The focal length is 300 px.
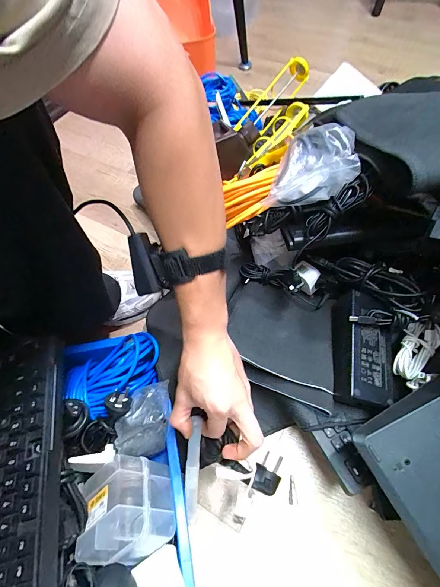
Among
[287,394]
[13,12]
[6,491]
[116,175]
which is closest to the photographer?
[13,12]

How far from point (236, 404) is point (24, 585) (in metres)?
0.250

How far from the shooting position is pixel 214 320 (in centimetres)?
33.2

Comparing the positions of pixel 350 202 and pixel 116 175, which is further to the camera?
pixel 116 175

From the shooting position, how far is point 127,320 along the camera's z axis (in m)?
0.582

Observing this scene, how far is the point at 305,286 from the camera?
1.750 ft

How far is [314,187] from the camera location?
0.399m

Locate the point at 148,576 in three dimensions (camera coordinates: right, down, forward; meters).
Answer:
(-0.094, 0.374, 0.395)

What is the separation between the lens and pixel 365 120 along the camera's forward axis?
44.9 cm

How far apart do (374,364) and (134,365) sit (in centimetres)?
34.0

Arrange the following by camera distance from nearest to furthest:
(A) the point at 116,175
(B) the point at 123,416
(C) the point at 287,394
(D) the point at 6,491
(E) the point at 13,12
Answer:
1. (E) the point at 13,12
2. (D) the point at 6,491
3. (B) the point at 123,416
4. (C) the point at 287,394
5. (A) the point at 116,175

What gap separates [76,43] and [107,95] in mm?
37

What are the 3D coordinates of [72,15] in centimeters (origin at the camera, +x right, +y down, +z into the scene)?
(-8.3, -15.6, 16.7)

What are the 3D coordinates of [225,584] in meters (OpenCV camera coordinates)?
(0.007, 0.392, 0.402)

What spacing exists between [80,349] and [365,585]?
1.699 feet

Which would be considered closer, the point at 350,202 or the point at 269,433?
the point at 350,202

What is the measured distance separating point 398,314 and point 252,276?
233 mm

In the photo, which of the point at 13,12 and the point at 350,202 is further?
the point at 350,202

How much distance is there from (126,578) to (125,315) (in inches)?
14.67

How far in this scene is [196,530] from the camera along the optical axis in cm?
43.1

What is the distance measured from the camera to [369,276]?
45.8cm

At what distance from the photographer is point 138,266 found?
0.332 meters

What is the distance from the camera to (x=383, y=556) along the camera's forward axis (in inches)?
15.80
